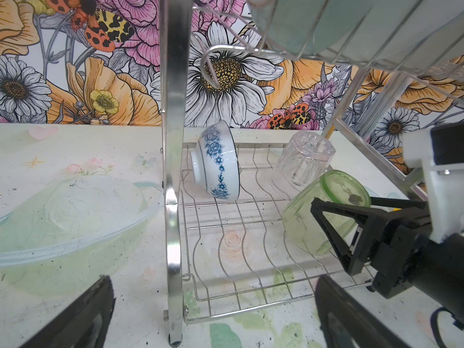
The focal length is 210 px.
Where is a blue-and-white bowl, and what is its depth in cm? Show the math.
Location: (215, 167)
Edges: (209, 127), (220, 198)
Apparent span = √((220 − 209)² + (198 − 127)²) = 72 px
True span ≈ 9.7 cm
Depth = focal length × true span / apparent span = 210 × 9.7 / 72 = 28.3 cm
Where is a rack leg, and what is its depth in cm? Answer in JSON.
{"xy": [175, 81], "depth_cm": 11.8}
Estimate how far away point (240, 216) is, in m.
0.379
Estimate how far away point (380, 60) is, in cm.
13.1
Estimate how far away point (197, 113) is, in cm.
56.8
